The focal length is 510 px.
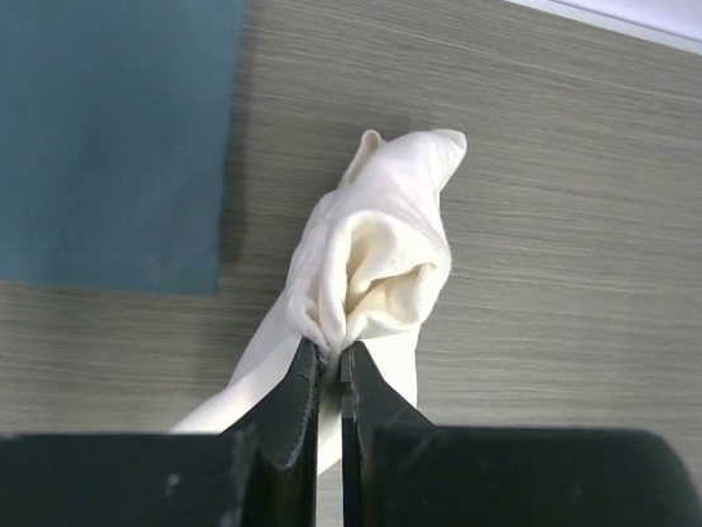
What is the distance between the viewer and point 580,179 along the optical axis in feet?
1.377

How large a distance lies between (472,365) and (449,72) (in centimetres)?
22.9

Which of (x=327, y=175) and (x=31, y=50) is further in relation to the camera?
(x=327, y=175)

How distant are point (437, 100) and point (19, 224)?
28.8 centimetres

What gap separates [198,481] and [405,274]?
0.110m

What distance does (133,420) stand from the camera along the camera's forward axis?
1.133ft

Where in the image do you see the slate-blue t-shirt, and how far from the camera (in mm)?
(77, 113), 272 mm

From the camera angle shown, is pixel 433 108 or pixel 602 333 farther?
pixel 602 333

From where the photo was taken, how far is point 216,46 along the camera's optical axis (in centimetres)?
29.5

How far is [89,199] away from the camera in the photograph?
0.908 ft

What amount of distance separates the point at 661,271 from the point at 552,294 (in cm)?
11.3

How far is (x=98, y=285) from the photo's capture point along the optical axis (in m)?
0.285

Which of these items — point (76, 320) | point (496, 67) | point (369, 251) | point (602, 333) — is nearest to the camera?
point (369, 251)

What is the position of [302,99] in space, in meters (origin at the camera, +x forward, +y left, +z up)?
(0.360, 0.034, 0.116)

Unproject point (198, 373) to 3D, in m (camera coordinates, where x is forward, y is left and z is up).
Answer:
(0.354, 0.108, -0.078)

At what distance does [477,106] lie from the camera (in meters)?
0.393

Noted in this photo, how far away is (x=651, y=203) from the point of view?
0.439 m

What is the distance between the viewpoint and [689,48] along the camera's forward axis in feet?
1.436
